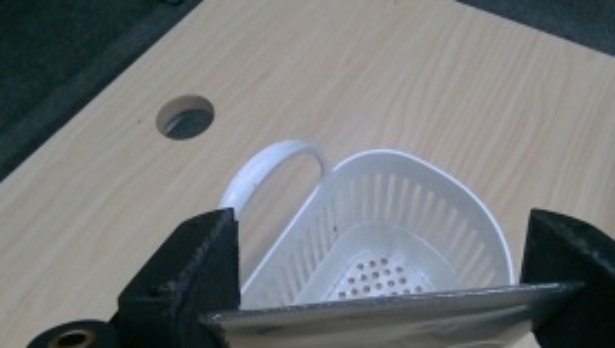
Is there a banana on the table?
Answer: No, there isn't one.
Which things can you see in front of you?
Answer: I can see a white plastic basket with a handle, a wood-grain table with a round hole, a flat silvery object, my black gripper fingers and a dark floor.
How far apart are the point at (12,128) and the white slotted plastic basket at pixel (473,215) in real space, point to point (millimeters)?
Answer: 1374 mm
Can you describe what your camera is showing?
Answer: My black gripper is holding a flat, shiny silvery object in front of a white slotted basket on a light wood-grain table, with dark flooring beyond it.
